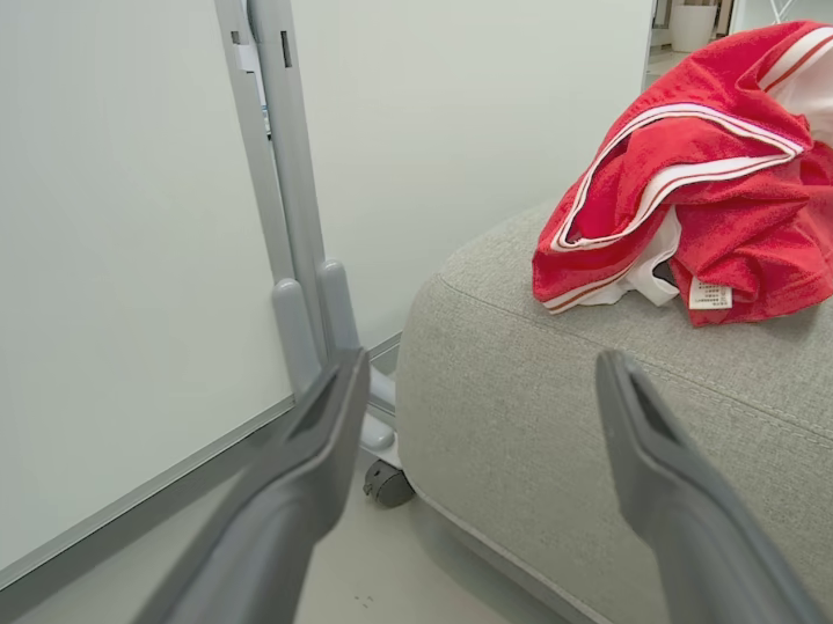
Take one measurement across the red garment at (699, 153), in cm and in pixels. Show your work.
True size: about 18.7 cm
Edges: (697, 52), (703, 324)
Size in pixels = sqrt((703 - 697)^2 + (324 - 52)^2) = 272 px
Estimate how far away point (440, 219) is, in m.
0.88
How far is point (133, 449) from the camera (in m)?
0.59
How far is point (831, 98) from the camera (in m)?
0.36
